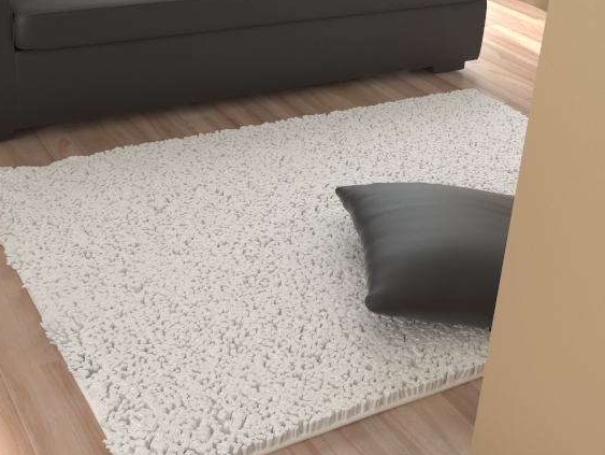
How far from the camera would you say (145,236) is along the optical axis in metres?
2.61

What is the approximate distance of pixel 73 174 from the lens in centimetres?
290

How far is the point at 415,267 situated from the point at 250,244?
1.74 feet

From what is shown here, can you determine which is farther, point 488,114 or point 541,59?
point 488,114

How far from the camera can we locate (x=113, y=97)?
3224 mm

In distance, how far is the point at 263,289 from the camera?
95.5 inches

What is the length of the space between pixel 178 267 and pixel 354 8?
4.93 ft

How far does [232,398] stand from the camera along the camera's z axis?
206 centimetres

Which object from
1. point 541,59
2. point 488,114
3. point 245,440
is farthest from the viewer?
point 488,114

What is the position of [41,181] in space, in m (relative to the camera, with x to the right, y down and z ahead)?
(-0.79, -0.14, 2.84)

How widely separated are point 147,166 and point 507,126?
1.34 meters

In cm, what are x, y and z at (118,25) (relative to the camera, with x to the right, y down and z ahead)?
(-61, -67, 308)

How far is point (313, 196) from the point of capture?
9.49 feet

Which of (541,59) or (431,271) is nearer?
(541,59)

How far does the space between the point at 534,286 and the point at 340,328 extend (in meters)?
1.12

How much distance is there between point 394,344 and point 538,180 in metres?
1.16

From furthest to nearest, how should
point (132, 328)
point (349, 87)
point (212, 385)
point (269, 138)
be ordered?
point (349, 87), point (269, 138), point (132, 328), point (212, 385)

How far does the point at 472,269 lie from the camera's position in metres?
2.28

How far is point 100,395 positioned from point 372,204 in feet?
2.90

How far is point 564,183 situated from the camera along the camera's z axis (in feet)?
3.71

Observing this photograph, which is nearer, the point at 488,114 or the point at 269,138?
the point at 269,138

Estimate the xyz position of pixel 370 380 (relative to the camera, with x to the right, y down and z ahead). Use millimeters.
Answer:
(148, 332, 2147)

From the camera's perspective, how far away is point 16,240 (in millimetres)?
2558
